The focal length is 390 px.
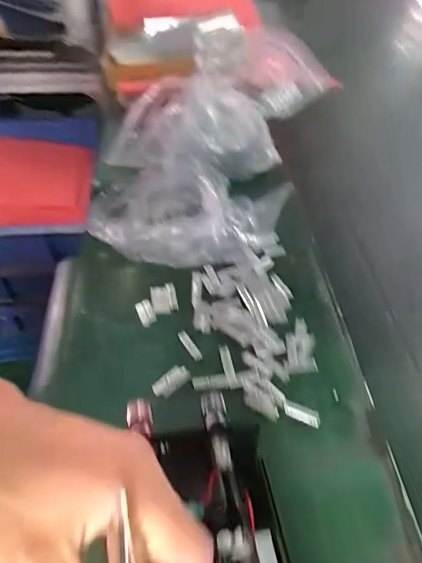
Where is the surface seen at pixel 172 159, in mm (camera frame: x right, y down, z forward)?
(-52, -163, 521)

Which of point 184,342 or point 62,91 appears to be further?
point 62,91

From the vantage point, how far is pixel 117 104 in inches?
29.87

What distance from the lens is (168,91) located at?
523 millimetres

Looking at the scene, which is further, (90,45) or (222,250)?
(90,45)

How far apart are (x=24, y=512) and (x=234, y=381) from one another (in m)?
0.226

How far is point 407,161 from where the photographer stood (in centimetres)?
137.1

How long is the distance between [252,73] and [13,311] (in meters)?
0.697

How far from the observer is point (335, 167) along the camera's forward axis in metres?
0.673

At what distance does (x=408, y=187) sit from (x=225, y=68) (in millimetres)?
1213

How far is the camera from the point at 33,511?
0.502ft

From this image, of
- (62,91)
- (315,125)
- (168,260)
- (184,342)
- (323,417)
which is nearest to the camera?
(323,417)

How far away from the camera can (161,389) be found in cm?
34.8

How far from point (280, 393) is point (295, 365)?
0.103 ft

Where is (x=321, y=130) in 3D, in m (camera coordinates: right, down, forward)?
(0.166, -0.227, 0.585)

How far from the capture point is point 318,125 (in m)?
0.572

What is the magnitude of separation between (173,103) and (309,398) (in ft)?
1.448

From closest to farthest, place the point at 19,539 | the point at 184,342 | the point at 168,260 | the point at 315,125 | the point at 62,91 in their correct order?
the point at 19,539, the point at 184,342, the point at 168,260, the point at 315,125, the point at 62,91

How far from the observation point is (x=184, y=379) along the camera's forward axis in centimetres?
35.7

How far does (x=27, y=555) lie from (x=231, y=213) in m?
0.362

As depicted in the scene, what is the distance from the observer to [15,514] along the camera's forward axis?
6.06 inches

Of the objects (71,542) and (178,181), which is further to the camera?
(178,181)

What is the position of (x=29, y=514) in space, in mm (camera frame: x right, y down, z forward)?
(-71, 91, 153)
